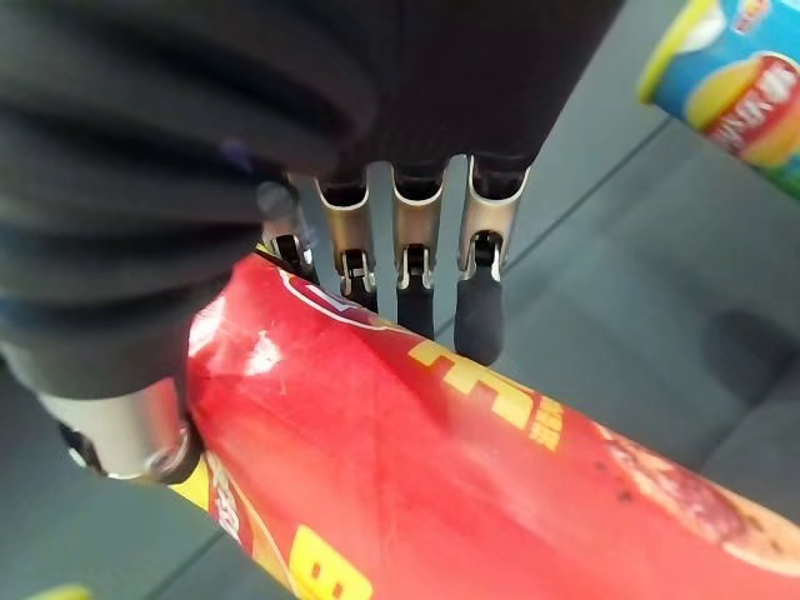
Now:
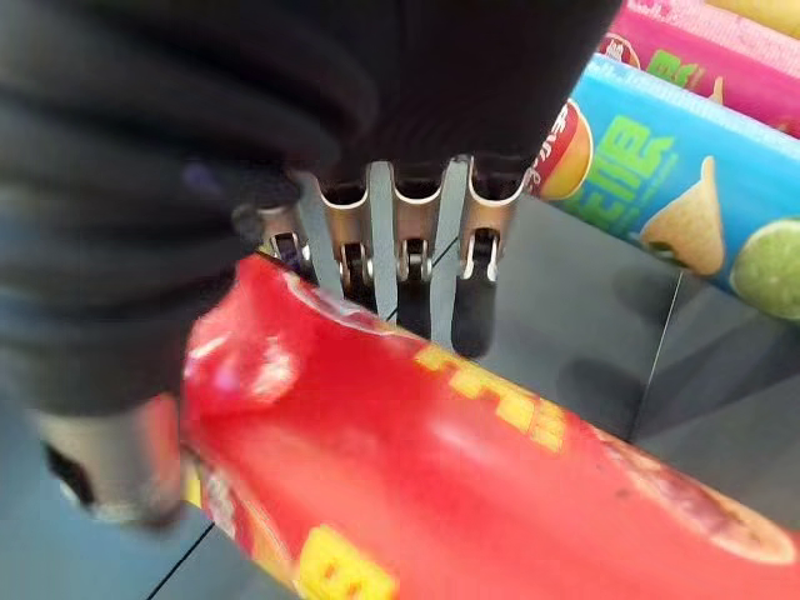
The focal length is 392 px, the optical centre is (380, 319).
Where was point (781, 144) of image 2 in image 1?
out of view
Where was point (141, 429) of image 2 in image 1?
on the gripper
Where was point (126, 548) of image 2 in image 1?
hidden
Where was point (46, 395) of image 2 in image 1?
on the gripper
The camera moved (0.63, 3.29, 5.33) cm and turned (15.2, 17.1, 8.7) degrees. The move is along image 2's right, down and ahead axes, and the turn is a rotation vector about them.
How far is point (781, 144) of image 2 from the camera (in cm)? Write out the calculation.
Match in image 1: out of view, so can't triangulate
Depth: about 15.8 cm
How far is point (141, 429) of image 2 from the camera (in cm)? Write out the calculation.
Match in image 1: it moves with the camera, so can't triangulate
Depth: about 7.2 cm
